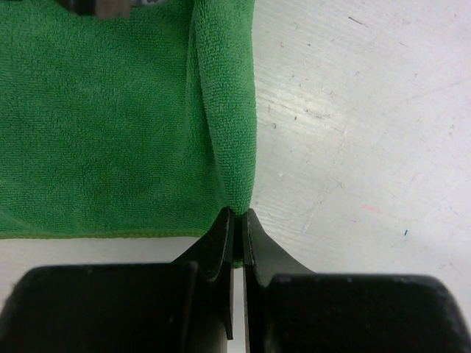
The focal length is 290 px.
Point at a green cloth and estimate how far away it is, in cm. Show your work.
Pixel: (128, 120)
Opposite edges: (128, 20), (128, 236)
Span in the image = 236 - 20 = 216 px
Real span: about 11.6 cm
Depth = focal length * real span / span in the image = 290 * 11.6 / 216 = 15.6 cm
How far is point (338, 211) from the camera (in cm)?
18.9
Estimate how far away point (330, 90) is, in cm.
17.4
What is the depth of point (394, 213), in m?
0.195
